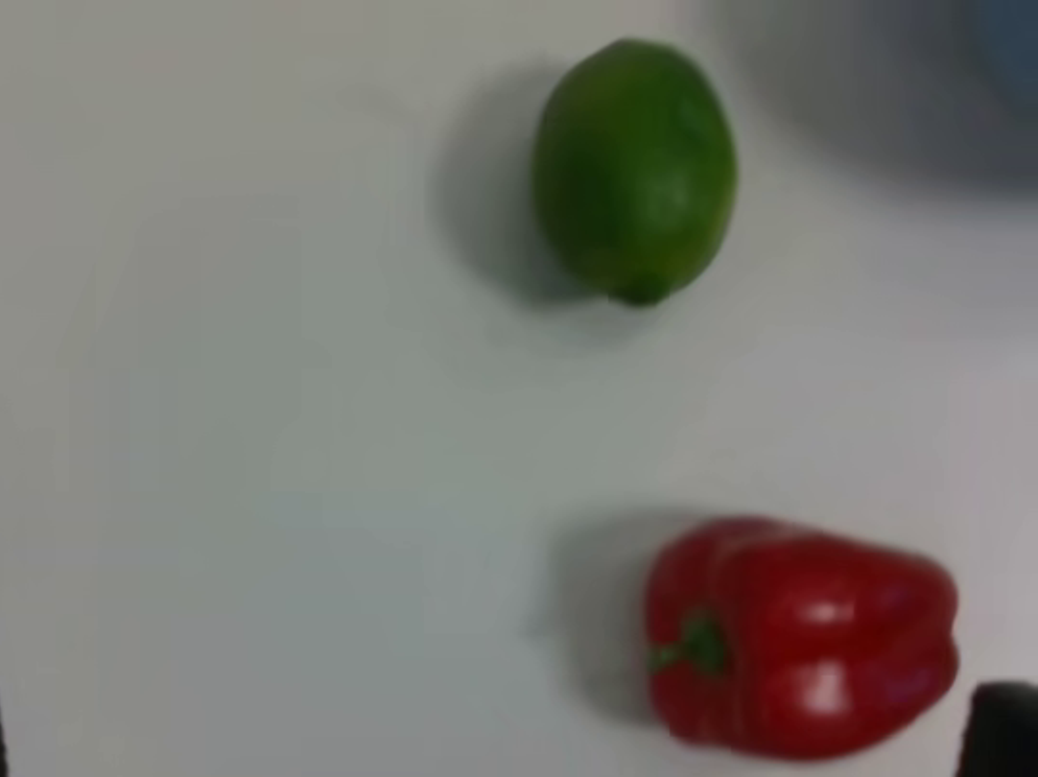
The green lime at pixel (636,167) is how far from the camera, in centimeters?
I'd say 32.2cm.
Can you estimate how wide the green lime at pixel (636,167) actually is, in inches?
About 2.4in, judging by the image.
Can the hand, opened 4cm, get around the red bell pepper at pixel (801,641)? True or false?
false
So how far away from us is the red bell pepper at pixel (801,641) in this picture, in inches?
That's 12.4in.
